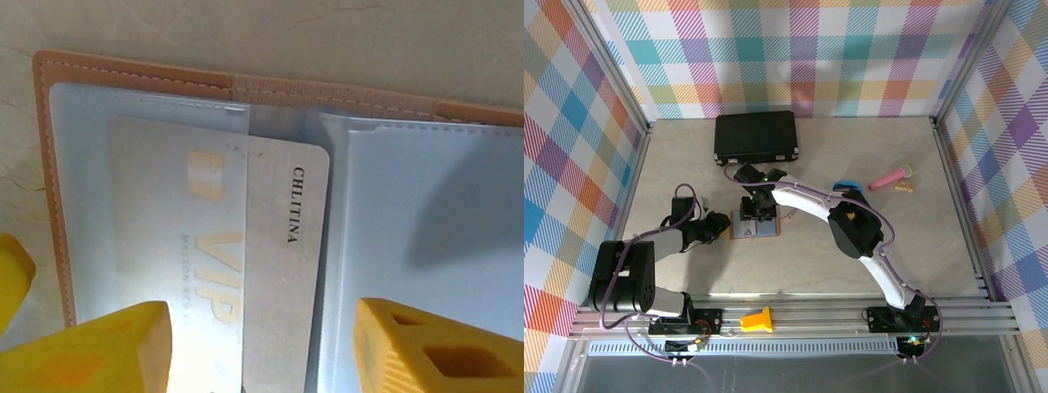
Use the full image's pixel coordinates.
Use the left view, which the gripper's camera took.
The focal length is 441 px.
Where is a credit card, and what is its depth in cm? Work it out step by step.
Position in the image: (270, 259)
Edges: (244, 280), (315, 281)
Span in the image = √((315 - 244)² + (281 - 280)²) = 71 px
True span ≈ 1.7 cm
Distance = focal length × true span / span in the image = 441 × 1.7 / 71 = 10.6 cm
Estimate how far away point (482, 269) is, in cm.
8.6
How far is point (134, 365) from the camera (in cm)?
6.9
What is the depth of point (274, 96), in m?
0.099
